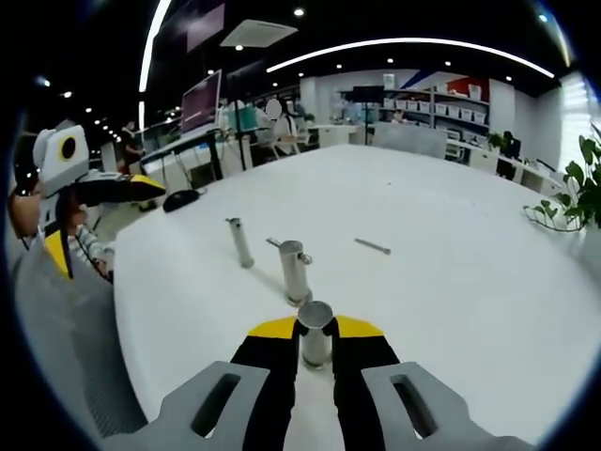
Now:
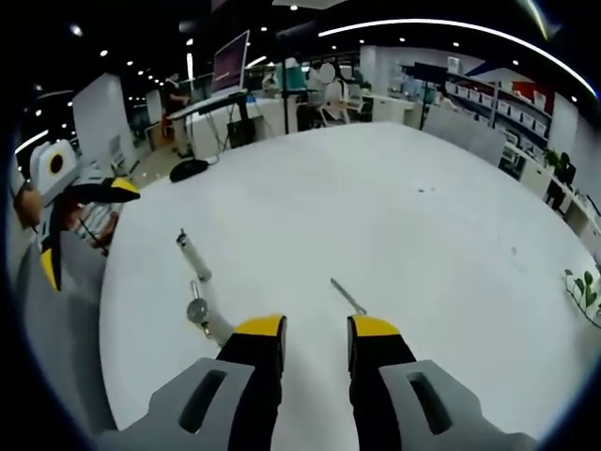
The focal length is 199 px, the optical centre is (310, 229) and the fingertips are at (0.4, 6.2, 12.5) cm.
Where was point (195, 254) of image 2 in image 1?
[243, 238]
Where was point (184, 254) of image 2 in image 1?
[234, 238]
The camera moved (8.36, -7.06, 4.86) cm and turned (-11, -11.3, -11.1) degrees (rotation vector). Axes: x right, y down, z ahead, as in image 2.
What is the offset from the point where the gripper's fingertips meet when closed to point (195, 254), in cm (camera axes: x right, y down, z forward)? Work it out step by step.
Same point in image 1: (243, 238)
Lens distortion: too large to triangulate
Depth ≈ 17.8 cm
Right of the camera ≈ -11.7 cm
Down from the camera ≈ 2.5 cm
From the fingertips = (right, down, depth) - fingertips = (-11.7, 2.5, 17.8) - (0.4, 6.2, 12.5) = (-12.1, -3.7, 5.3) cm
Between the fingers? no
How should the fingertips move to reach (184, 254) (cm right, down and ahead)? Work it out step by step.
Same point in image 1: (234, 238)
Lens distortion: too large to triangulate
Depth ≈ 16.9 cm
Right of the camera ≈ -12.6 cm
Down from the camera ≈ 2.5 cm
From the fingertips = (right, down, depth) - fingertips = (-12.6, 2.5, 16.9) - (0.4, 6.2, 12.5) = (-13.0, -3.7, 4.4) cm
Between the fingers? no
